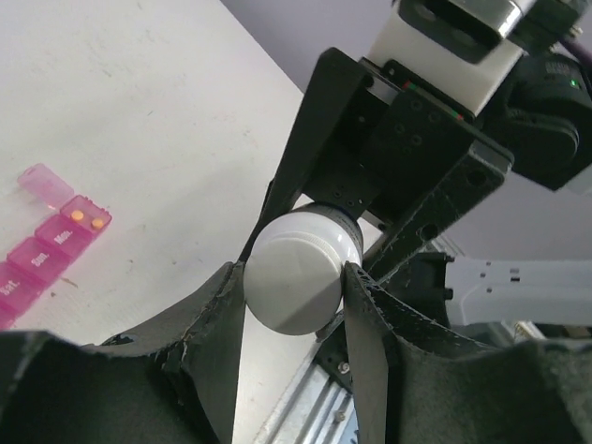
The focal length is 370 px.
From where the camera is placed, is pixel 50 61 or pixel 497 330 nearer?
pixel 50 61

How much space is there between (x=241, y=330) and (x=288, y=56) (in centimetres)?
64.7

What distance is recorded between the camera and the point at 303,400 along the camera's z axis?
1.348 feet

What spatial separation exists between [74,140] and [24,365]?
425mm

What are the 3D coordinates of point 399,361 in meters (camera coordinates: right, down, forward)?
(0.019, 0.026, 0.068)

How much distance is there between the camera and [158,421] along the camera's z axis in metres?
0.062

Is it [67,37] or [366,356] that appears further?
[67,37]

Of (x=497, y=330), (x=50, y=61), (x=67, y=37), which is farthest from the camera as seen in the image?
(x=497, y=330)

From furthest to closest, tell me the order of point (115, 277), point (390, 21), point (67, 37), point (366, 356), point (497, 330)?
1. point (497, 330)
2. point (67, 37)
3. point (115, 277)
4. point (390, 21)
5. point (366, 356)

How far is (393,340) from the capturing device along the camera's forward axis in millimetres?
74

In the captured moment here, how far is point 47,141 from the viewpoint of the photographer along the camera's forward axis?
1.222 feet

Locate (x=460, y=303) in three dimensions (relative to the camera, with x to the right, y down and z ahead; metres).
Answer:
(0.168, 0.083, 0.372)

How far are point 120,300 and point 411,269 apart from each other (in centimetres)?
30.7

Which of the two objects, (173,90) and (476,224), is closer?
(173,90)

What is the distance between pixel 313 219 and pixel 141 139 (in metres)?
0.354

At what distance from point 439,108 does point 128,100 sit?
1.320 ft

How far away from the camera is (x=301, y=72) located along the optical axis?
68.0 centimetres

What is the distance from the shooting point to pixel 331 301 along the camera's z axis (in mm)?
138

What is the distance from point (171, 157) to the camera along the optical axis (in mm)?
447

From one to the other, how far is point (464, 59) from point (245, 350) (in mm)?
341

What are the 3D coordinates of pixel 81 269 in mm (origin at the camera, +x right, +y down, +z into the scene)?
(-201, 44, 339)

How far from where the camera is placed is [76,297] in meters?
0.327

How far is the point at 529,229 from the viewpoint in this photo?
639 mm
